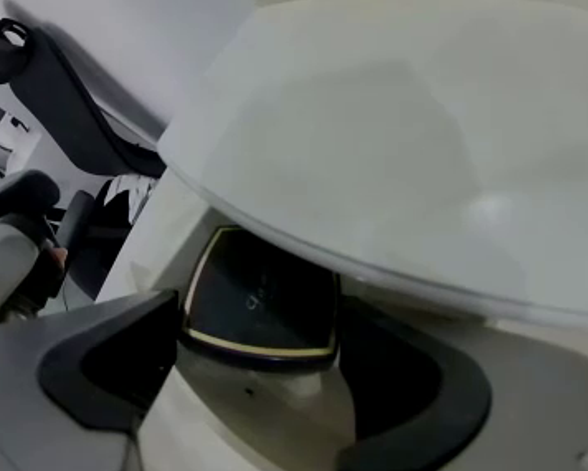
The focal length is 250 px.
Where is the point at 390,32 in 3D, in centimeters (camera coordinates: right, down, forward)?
(4.6, -8.6, 8.5)

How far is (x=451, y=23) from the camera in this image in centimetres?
7.5

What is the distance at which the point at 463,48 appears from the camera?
0.071m

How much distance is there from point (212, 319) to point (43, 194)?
118mm

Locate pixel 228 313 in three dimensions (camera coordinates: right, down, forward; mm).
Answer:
(-24, 30, 93)

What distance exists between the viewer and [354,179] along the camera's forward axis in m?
0.075

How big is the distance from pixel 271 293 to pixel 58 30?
27.40 inches

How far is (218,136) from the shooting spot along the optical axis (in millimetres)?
104

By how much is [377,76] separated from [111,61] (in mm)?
585

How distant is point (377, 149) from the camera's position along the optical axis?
0.246 feet

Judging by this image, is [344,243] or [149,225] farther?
[149,225]

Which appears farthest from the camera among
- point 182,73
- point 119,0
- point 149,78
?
point 149,78

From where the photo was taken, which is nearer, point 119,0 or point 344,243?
point 344,243

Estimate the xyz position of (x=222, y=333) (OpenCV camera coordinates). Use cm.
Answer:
(-2.5, 3.6, 8.9)

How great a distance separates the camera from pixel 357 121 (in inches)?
3.16

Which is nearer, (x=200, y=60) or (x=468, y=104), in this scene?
(x=468, y=104)

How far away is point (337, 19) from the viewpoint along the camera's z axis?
9.8 centimetres

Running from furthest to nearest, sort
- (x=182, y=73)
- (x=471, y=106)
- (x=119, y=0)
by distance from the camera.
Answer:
(x=182, y=73), (x=119, y=0), (x=471, y=106)

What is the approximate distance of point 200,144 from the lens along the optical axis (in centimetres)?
10.7

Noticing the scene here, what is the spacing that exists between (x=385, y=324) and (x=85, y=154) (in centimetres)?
101.9

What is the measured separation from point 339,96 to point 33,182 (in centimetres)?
16.1

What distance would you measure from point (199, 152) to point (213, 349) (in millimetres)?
84

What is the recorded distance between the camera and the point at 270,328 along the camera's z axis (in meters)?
0.092
